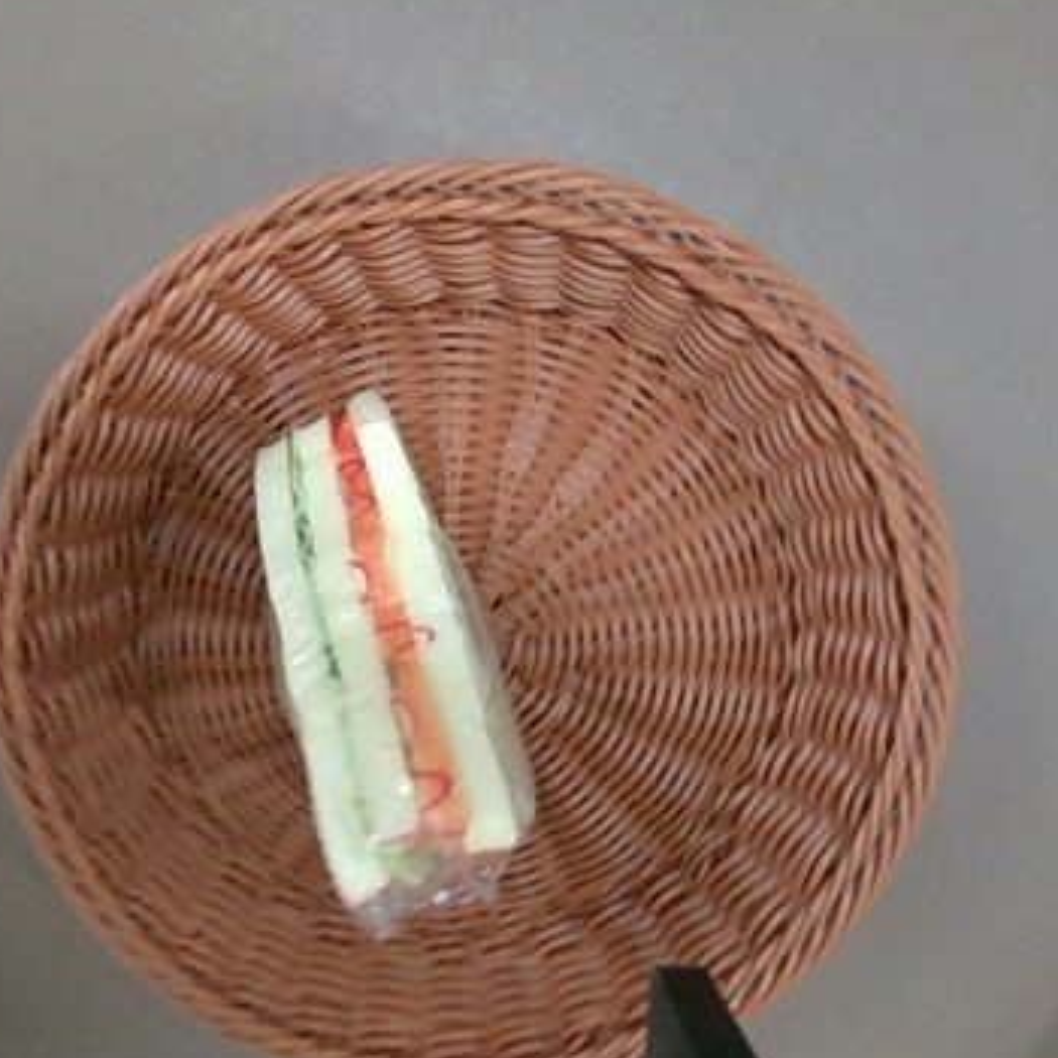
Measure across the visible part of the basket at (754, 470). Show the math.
Actual size ≈ 29.0 cm
Edges: (42, 851), (896, 404)
Apparent size = √((896 - 42)² + (851 - 404)²) = 964 px
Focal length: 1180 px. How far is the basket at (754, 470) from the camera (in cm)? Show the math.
Depth = focal length · actual size / apparent size = 1180 · 29.0 / 964 = 35.5 cm
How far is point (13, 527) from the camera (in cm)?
35.0
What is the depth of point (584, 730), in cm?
39.6
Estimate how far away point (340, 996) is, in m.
0.40
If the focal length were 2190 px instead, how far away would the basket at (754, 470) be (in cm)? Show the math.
Depth = focal length · actual size / apparent size = 2190 · 29.0 / 964 = 65.9 cm
